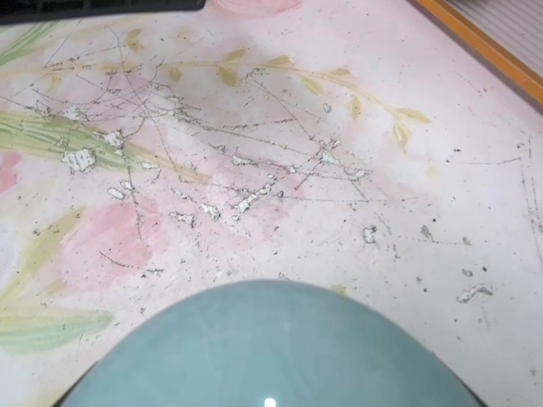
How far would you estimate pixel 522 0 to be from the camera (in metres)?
0.344

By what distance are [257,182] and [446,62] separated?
20.7 centimetres

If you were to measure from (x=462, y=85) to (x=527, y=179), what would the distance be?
9.3cm

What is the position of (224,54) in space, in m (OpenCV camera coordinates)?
(-0.046, -0.137, 0.332)

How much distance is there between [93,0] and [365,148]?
20.7 cm

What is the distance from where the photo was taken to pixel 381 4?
36.5 cm

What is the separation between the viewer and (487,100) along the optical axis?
11.62 inches

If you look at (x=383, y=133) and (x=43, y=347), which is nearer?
(x=43, y=347)

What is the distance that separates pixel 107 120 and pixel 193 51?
10.5 cm

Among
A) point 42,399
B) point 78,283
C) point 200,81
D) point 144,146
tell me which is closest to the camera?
point 42,399

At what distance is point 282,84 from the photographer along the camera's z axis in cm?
30.9

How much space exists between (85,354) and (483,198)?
0.273m

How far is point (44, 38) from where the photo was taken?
34.9 cm

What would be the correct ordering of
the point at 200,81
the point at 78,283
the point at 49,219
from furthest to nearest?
the point at 200,81 → the point at 49,219 → the point at 78,283

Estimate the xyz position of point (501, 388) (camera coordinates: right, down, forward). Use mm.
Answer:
(121, 90, 196)

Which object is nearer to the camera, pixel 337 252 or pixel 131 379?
pixel 131 379

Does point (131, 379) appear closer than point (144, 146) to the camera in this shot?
Yes

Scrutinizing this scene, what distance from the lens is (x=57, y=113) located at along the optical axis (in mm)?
298

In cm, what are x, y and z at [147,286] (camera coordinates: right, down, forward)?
(-7.9, 4.8, 22.4)

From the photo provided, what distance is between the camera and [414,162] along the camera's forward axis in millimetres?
266

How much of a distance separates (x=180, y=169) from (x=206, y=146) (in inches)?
1.08

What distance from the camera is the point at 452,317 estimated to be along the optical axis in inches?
8.40

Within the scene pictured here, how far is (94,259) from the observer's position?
233mm
